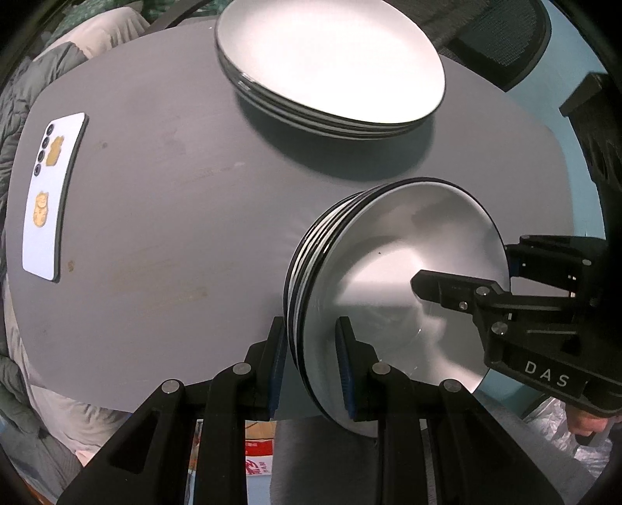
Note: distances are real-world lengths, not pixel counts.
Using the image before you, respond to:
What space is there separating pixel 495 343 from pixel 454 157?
18.6 cm

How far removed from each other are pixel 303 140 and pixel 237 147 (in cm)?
4.7

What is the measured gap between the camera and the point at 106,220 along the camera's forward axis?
0.434 ft

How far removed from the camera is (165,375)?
0.150 meters

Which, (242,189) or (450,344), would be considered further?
(242,189)

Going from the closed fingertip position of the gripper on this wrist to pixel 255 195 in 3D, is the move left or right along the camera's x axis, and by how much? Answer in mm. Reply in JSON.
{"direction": "left", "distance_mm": 36}

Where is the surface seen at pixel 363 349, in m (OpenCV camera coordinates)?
(0.021, 0.034, 0.086)

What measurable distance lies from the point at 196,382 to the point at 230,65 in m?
0.221

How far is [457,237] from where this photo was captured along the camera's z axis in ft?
0.364

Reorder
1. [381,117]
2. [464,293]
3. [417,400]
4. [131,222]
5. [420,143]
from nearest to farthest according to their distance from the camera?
1. [417,400]
2. [464,293]
3. [381,117]
4. [131,222]
5. [420,143]

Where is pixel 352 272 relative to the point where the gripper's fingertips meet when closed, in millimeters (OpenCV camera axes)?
(24, -29, 3)

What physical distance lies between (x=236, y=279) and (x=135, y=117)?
161 millimetres

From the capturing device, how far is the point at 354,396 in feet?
0.212

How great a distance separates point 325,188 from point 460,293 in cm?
11.1

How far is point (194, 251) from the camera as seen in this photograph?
149mm

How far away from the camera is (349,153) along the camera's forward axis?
16.3 cm

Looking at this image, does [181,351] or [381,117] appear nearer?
[381,117]

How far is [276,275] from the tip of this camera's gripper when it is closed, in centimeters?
4.6

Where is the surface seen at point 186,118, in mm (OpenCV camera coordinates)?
(-93, -108, 138)

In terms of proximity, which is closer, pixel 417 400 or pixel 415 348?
pixel 417 400

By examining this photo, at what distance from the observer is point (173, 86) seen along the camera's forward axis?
0.429ft

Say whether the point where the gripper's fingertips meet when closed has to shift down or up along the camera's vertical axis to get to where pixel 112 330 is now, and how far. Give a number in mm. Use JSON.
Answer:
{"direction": "down", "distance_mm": 22}

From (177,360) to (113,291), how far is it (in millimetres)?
75

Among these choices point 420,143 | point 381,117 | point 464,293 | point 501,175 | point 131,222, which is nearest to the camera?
point 464,293

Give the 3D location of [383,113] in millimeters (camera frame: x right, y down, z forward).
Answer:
(44, -88, 118)

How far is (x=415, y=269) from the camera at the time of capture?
5.25 inches

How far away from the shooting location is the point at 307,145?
15.7cm
